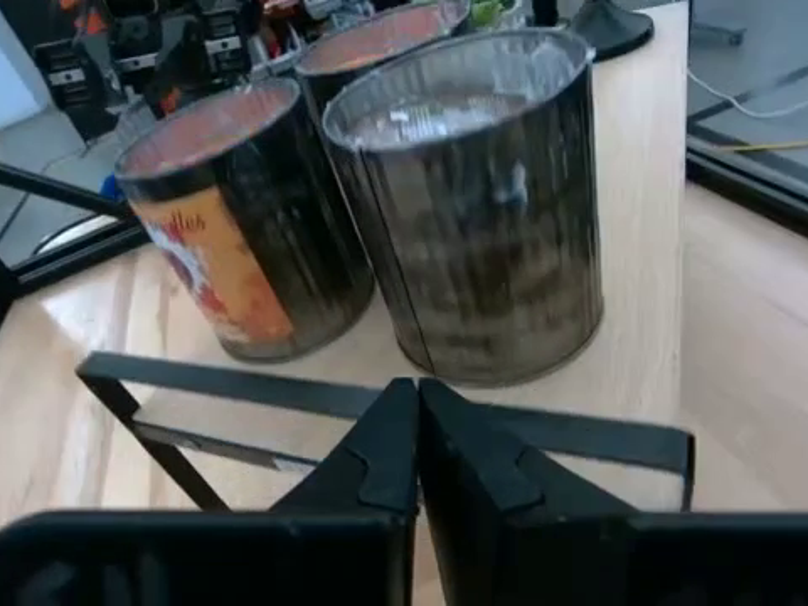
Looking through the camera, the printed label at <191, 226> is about 0.18 meters away.
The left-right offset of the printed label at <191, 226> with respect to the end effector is 0.07 meters left.
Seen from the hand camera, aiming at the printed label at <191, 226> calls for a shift up.
